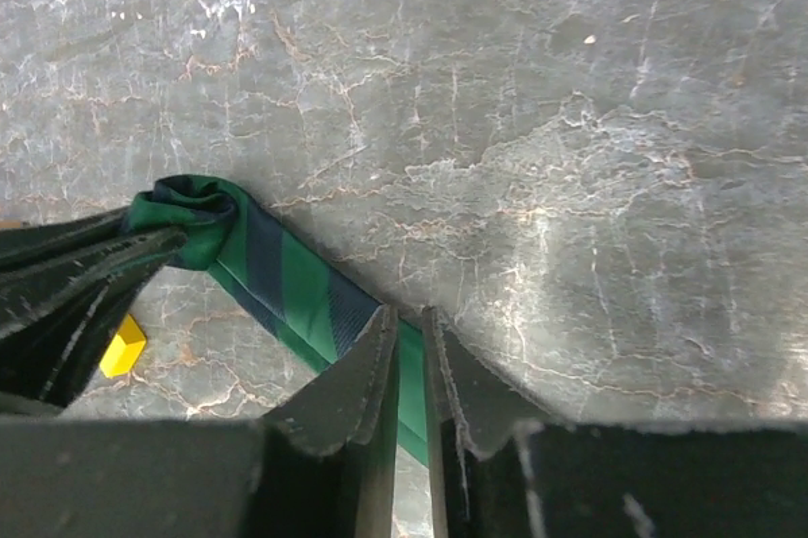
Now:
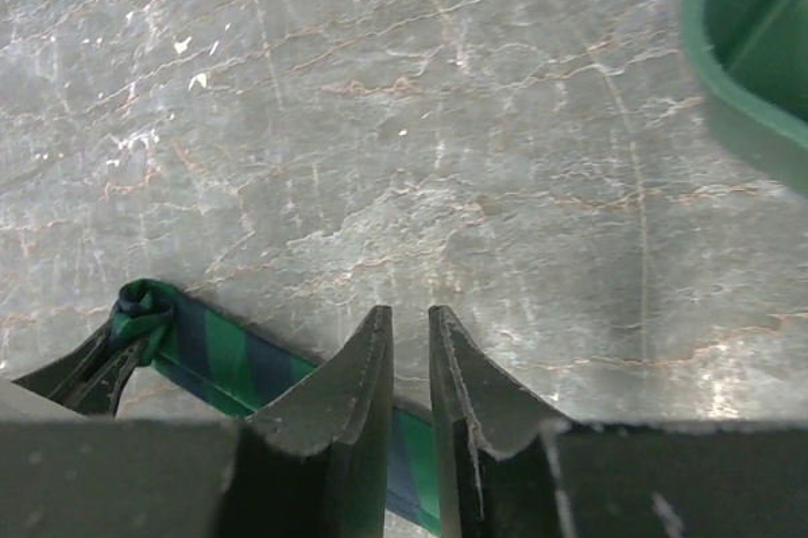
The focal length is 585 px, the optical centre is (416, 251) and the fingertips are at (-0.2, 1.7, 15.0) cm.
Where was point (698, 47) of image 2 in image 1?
out of view
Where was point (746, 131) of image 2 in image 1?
out of view
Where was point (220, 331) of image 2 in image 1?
[299, 260]
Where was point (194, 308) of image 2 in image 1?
[271, 225]
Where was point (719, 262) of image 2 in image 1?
out of view
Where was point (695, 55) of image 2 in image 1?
out of view
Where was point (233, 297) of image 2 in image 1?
[329, 224]
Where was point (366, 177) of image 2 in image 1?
[525, 96]
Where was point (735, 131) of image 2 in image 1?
out of view
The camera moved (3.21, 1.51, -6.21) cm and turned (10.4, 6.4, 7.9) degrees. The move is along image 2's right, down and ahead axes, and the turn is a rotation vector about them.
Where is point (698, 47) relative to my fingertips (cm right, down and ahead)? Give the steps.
In image 1: out of view, so can't triangulate
Estimated depth ≈ 13.8 cm
Right of the camera = (x - centre x) · depth / focal length = (698 - 416) · 13.8 / 585 = 6.7 cm
Down from the camera = (y - centre y) · depth / focal length = (47 - 251) · 13.8 / 585 = -4.8 cm
Offset = (right, down, depth) - fingertips = (6.7, -4.8, 13.8) - (-0.2, 1.7, 15.0) = (6.9, -6.5, -1.2) cm
Between the fingers? no
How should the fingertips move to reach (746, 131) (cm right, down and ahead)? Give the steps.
In image 1: out of view, so can't triangulate
Estimated depth ≈ 16.3 cm
Right of the camera = (x - centre x) · depth / focal length = (746 - 416) · 16.3 / 585 = 9.2 cm
Down from the camera = (y - centre y) · depth / focal length = (131 - 251) · 16.3 / 585 = -3.3 cm
Offset = (right, down, depth) - fingertips = (9.2, -3.3, 16.3) - (-0.2, 1.7, 15.0) = (9.4, -5.0, 1.3) cm
Between the fingers? no
